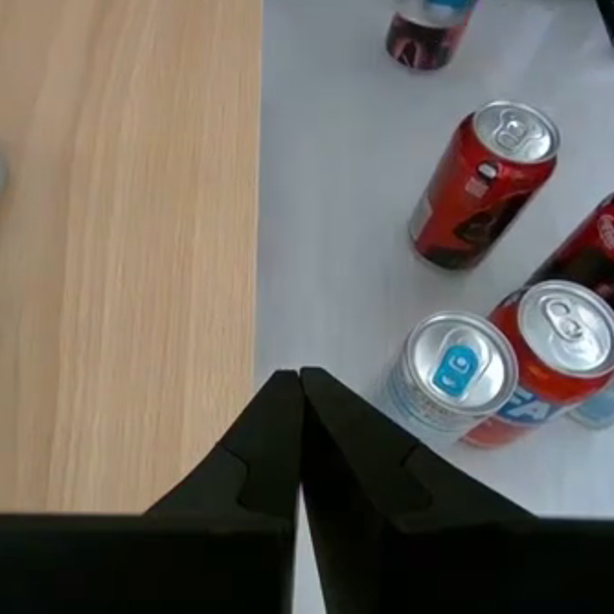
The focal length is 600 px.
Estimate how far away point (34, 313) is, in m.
0.257
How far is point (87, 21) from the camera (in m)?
0.350
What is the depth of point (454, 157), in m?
0.381
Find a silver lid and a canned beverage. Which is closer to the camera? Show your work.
Silver lid: at (568, 322), depth ≈ 30.3 cm
Canned beverage: at (499, 160), depth ≈ 35.7 cm
Compare the depths: 30.3 < 35.7
Closer: silver lid
